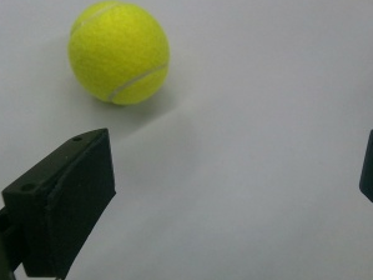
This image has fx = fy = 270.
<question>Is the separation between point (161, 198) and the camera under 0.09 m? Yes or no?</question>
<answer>no</answer>
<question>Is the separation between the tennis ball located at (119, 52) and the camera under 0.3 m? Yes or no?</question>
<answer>yes</answer>
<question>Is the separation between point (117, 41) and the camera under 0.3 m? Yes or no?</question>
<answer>yes</answer>
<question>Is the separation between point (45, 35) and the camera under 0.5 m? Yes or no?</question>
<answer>yes</answer>
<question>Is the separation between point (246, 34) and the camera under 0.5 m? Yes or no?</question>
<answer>yes</answer>
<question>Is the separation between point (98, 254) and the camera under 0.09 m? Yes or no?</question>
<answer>no</answer>
